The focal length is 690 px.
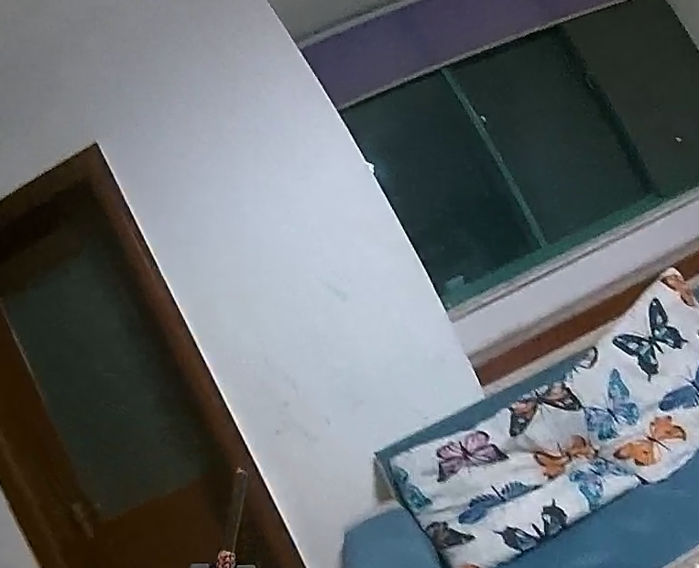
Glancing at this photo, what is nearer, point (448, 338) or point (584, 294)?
point (448, 338)

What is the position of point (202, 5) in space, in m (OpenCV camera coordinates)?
(-0.478, -1.026, 2.279)

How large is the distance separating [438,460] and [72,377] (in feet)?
4.554

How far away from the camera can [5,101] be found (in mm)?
2206

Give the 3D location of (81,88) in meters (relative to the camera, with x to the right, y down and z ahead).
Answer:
(-0.912, -0.730, 2.223)

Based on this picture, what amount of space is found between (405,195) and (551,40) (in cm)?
111.8

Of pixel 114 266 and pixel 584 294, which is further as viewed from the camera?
pixel 584 294

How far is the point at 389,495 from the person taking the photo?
212.6cm

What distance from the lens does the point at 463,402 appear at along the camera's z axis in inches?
85.78

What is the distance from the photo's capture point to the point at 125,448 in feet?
7.736

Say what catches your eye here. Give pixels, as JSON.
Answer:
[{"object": "aglet", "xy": [236, 508]}]

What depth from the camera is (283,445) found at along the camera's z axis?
2132mm

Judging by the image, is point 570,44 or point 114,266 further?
point 570,44

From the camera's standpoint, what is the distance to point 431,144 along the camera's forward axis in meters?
2.979

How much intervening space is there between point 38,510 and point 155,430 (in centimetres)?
52.2

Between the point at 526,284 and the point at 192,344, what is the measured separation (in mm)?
1384

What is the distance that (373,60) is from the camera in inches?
117.73

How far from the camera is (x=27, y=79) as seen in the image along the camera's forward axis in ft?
7.274
